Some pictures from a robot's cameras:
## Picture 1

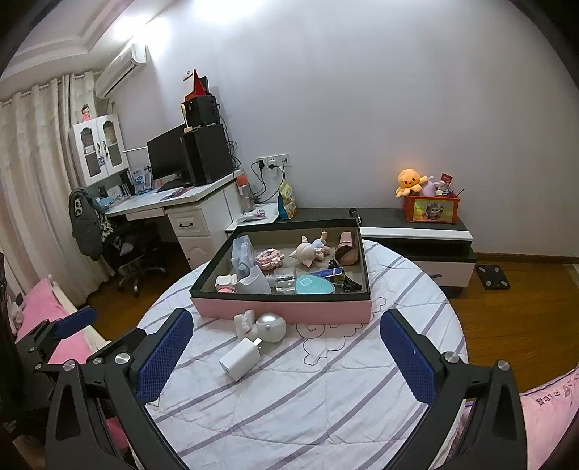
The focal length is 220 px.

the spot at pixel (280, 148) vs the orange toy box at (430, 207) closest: the orange toy box at (430, 207)
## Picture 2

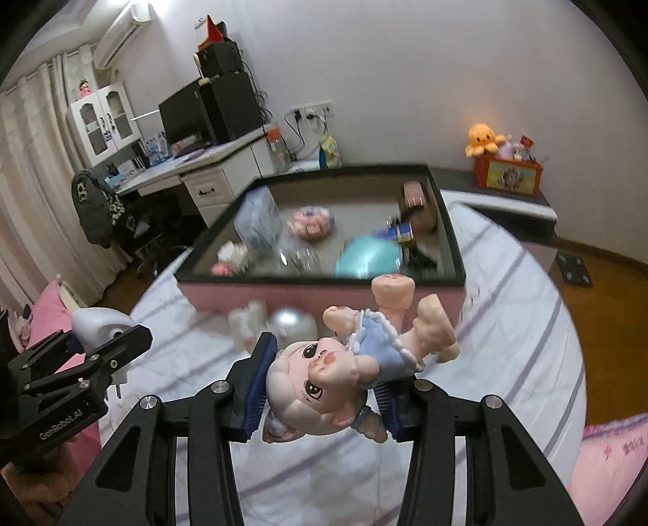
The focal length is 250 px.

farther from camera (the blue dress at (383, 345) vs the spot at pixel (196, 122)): the spot at pixel (196, 122)
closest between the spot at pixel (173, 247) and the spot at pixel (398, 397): the spot at pixel (398, 397)
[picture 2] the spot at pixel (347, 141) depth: 121.3 centimeters
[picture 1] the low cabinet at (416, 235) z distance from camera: 100.9 centimeters
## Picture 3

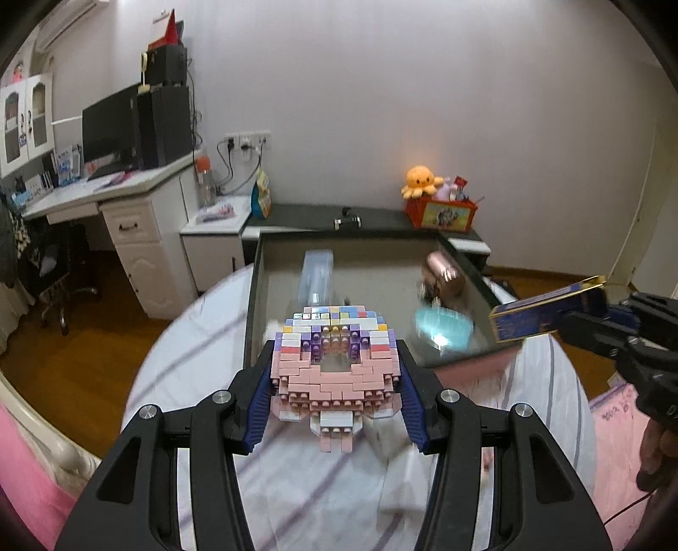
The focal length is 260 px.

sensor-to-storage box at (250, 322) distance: 23.0 centimeters
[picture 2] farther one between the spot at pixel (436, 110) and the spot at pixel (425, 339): the spot at pixel (436, 110)
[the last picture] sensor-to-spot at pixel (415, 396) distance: 7.9 centimeters
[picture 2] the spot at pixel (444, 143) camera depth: 101.4 centimeters
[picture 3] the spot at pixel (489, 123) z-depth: 104.6 centimeters
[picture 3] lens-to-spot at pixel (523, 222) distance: 140.6 centimeters
